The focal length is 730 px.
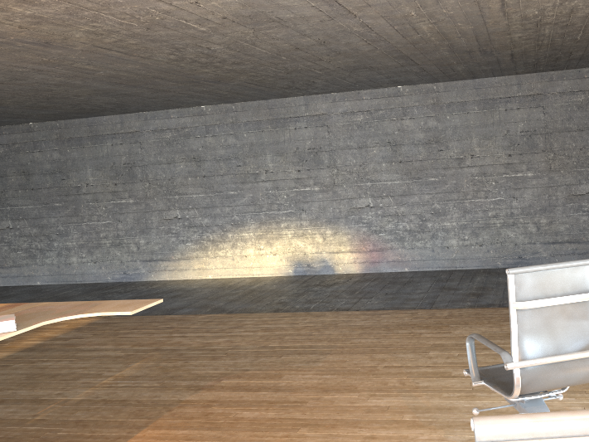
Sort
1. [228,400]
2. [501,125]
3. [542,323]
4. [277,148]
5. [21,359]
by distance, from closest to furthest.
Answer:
[542,323], [228,400], [21,359], [501,125], [277,148]

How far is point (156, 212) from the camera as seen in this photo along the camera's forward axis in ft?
37.4

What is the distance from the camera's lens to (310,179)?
10.6 m

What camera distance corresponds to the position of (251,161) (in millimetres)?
10851

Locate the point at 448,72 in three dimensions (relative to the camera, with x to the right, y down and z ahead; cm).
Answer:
(189, -182, 877)

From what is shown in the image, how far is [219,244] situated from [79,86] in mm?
3924

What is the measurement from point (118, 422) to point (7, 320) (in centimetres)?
108

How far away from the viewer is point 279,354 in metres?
6.01

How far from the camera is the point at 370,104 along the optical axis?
10.2 metres

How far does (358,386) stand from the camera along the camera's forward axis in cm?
496

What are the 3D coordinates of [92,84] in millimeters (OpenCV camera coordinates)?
(-2098, -1426, 7686)

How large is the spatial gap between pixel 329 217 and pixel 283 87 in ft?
7.30

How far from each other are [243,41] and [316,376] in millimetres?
2611

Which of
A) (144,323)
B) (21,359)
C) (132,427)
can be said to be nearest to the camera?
(132,427)

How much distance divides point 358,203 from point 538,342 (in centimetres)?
743

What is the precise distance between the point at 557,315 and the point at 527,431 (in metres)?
1.41

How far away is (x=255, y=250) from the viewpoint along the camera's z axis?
36.0ft

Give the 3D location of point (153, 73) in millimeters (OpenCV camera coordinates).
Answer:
(-1377, -1447, 7189)

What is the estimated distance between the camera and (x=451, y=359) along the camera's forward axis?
539 cm

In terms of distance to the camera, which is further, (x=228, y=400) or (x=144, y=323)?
(x=144, y=323)

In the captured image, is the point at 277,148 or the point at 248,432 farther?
the point at 277,148

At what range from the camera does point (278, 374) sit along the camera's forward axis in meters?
5.44

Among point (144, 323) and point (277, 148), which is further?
point (277, 148)
